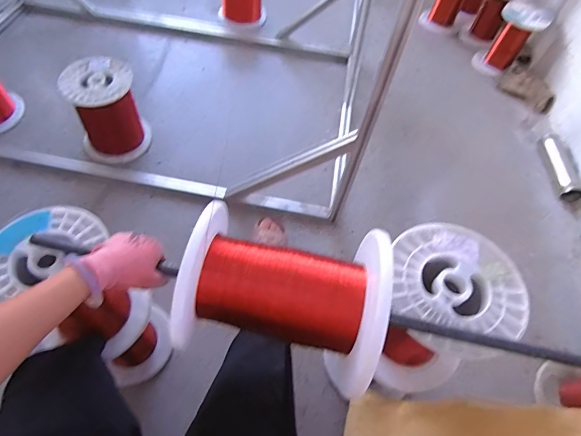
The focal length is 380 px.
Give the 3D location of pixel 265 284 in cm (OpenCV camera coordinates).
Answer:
(-3.1, 8.1, 46.2)

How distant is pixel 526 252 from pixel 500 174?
28.9 cm

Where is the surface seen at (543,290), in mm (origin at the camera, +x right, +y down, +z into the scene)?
(687, 198, 1074)

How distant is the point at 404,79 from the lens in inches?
59.62

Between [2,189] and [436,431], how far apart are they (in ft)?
3.983

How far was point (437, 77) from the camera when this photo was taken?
1560 mm

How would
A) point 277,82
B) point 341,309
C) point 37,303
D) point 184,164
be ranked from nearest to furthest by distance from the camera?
1. point 37,303
2. point 341,309
3. point 184,164
4. point 277,82

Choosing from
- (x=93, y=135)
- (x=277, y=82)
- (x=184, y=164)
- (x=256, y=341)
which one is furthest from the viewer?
(x=277, y=82)

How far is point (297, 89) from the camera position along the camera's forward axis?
1.458 metres

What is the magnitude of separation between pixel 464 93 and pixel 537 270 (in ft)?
2.503

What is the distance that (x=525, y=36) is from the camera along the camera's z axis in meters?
1.485

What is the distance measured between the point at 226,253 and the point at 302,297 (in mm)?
108

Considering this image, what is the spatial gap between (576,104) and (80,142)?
5.299 feet

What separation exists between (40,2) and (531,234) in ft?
6.704

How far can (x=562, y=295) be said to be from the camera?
1.070 metres

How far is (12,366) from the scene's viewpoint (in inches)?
13.50

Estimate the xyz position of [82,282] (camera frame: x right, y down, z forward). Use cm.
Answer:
(-23.2, 7.2, 40.9)

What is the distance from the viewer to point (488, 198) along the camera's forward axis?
123.6 cm

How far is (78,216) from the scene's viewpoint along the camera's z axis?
554 mm

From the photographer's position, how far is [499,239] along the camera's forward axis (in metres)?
1.155

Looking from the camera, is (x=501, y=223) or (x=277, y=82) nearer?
(x=501, y=223)

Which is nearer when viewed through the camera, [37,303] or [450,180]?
[37,303]
